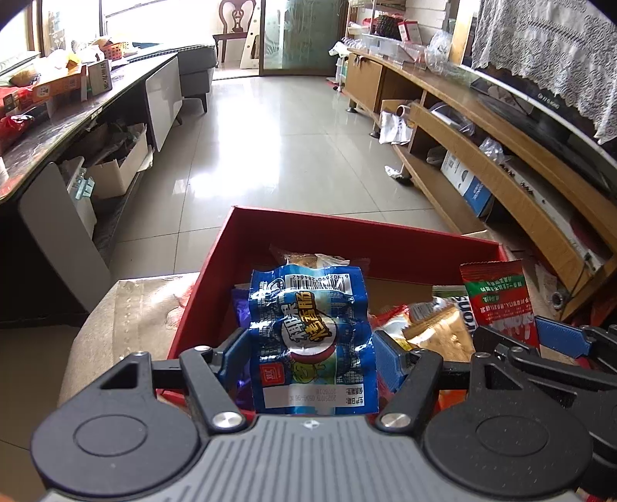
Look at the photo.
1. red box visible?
yes
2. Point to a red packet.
498,297
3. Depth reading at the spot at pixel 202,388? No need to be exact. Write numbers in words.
seven centimetres
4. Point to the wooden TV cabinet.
482,154
